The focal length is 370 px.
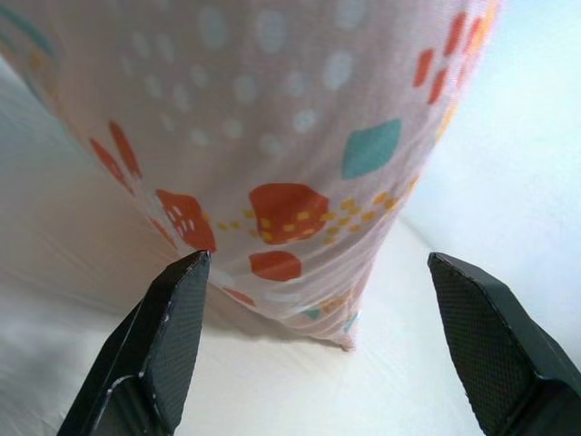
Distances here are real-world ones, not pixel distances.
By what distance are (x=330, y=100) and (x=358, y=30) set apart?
0.63 inches

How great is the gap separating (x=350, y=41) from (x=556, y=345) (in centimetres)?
7.6

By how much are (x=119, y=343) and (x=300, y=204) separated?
2.37 inches

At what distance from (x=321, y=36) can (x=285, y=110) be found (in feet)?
0.060

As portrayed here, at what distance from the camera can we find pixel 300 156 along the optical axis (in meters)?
0.096

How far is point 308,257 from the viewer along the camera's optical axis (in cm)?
13.9

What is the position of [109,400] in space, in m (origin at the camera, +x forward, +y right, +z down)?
(0.062, -0.031, 0.031)

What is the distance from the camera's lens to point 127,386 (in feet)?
0.208

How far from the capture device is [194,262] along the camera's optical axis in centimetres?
9.7

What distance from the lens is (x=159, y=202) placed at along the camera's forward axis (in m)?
0.140

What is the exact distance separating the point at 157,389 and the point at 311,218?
6.4 cm

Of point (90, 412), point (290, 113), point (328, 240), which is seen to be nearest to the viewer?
point (90, 412)

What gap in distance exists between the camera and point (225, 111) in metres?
0.092

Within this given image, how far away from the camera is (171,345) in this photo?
7.6cm

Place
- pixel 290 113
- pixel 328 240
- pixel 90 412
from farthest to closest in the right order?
pixel 328 240 → pixel 290 113 → pixel 90 412

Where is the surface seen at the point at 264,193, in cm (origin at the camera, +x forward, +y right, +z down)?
(10.9, -0.8, -0.6)

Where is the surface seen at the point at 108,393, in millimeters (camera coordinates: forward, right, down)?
(62, -31, 30)

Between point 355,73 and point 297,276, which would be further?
point 297,276

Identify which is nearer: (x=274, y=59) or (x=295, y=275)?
(x=274, y=59)

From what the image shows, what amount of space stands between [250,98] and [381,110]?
32mm

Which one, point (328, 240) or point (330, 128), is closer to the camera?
point (330, 128)

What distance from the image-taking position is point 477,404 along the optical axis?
0.270ft

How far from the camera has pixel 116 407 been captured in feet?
0.207
